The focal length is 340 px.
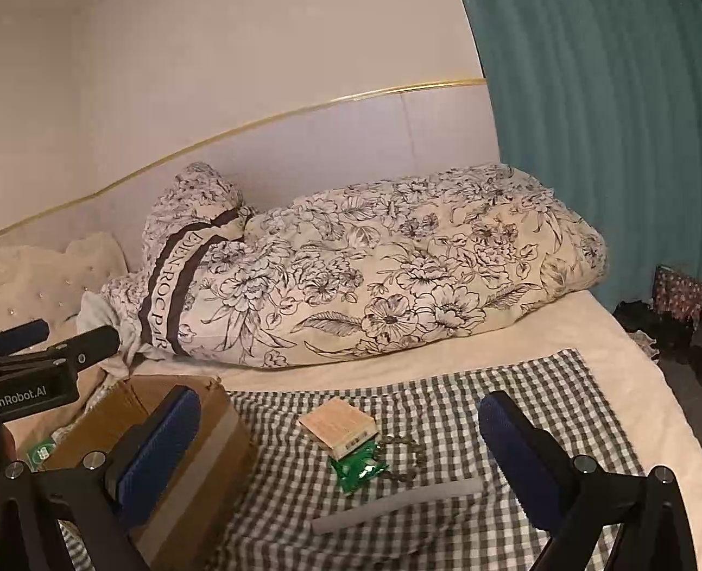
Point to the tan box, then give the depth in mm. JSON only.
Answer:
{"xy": [339, 426], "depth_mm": 437}

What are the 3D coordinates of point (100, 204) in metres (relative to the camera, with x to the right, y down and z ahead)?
(-1.453, -0.486, 1.512)

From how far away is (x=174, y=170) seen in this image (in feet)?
4.459

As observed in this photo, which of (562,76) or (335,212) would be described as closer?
(335,212)

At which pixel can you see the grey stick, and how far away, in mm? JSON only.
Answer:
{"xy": [396, 504], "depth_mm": 336}

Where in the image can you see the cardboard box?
(193,453)

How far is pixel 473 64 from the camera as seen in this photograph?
3.241 ft

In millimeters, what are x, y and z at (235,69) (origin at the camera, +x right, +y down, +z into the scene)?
(-474, -910, 1139)

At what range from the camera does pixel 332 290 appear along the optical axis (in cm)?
63.9

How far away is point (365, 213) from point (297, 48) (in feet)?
2.736

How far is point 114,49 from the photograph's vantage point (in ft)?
3.711

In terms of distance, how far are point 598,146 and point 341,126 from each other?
108.2 cm

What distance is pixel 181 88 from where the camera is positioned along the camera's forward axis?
1199 mm

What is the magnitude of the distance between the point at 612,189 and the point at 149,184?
2.173 meters

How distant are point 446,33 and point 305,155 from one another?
74.2 cm

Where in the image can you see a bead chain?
(412, 465)

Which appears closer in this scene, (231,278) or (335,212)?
(231,278)

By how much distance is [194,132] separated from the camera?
4.195 ft

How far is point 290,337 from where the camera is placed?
62.3 centimetres

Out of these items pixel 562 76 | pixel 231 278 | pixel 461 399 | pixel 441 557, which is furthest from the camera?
pixel 562 76

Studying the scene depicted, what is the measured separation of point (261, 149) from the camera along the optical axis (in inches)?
49.70
